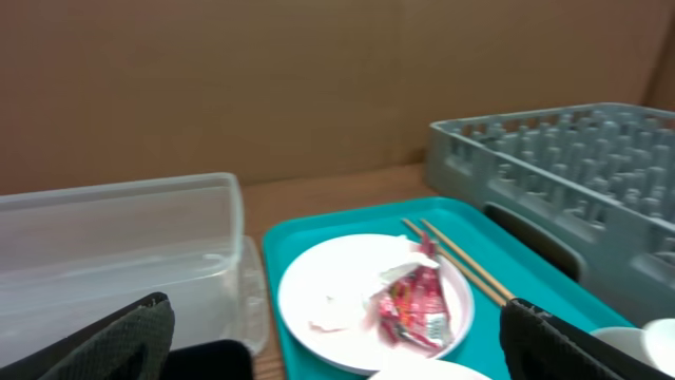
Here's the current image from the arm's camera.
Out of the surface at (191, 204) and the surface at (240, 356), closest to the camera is the surface at (240, 356).
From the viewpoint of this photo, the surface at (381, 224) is 487 millimetres away.
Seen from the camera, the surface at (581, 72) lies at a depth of 728 millimetres.
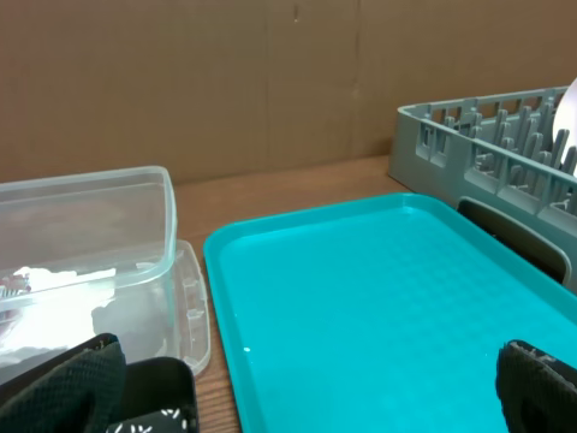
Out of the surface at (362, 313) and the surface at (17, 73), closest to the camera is the surface at (362, 313).
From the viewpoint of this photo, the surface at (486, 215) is 437 millimetres away.
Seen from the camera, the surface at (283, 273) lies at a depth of 401 millimetres.
